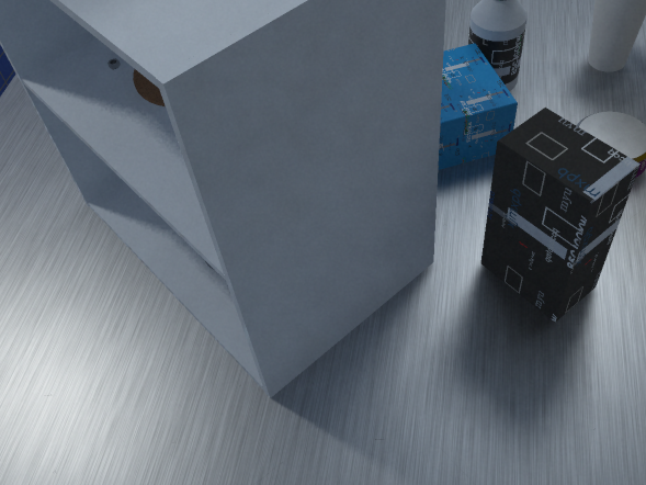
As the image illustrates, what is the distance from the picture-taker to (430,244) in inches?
27.61

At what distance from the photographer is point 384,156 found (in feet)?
1.813

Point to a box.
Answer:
(554, 211)

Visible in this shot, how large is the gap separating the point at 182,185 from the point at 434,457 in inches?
12.27

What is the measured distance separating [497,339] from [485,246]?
3.67 inches

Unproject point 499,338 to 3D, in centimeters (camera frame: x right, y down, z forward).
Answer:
(16.8, 9.1, 66.9)

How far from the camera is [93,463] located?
63.1cm

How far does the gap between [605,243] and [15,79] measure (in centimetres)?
80.5

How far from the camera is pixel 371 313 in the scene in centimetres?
69.8

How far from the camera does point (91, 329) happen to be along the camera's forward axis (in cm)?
72.0

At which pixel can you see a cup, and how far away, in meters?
(619, 15), 0.819 meters

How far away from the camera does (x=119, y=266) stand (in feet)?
2.520

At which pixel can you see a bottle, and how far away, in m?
[500, 29], 0.808 m

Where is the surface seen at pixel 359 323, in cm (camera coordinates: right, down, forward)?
(3.6, 7.9, 69.2)

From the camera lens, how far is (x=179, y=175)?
58.1cm

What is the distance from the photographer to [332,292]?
0.620 meters
